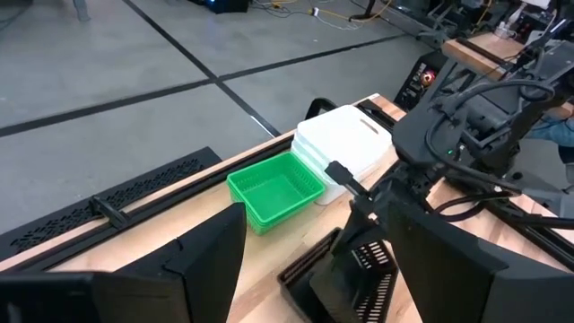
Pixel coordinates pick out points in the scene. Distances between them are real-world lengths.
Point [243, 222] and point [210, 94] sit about 2.20 meters from each other.
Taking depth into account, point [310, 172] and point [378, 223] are 0.22 meters apart.
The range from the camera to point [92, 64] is 2.04 meters.
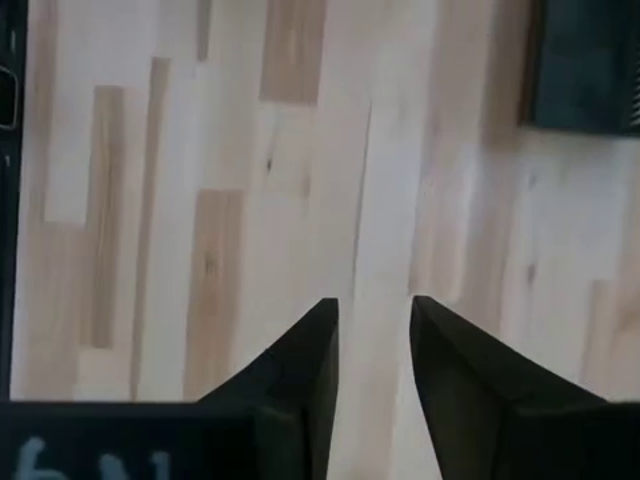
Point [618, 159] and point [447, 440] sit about 0.36 meters from each other.
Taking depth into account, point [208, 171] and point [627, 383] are 0.40 meters apart.
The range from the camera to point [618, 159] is 0.35 meters.
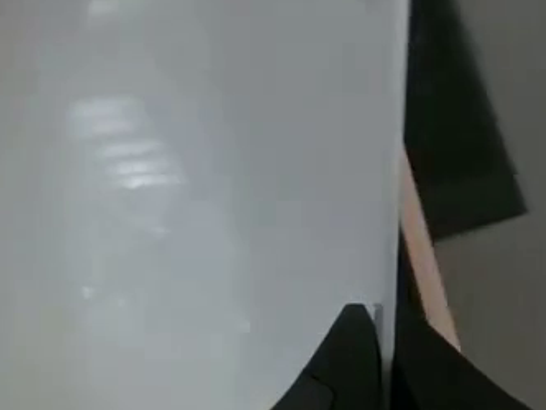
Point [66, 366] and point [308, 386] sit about 0.21 meters from each other.
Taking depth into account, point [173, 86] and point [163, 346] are 0.12 meters apart.
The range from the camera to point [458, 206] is 1.06 meters.
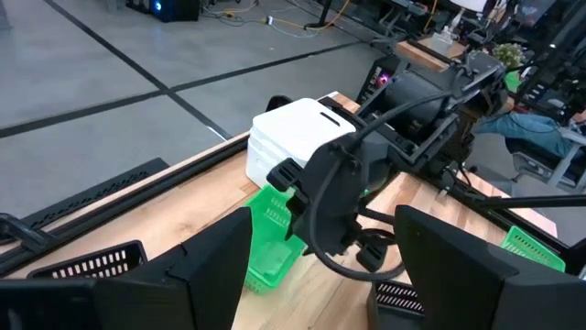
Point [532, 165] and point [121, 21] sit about 3.73 meters from each other.
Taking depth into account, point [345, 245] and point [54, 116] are 2.00 meters apart.
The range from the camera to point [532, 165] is 2.24 meters.
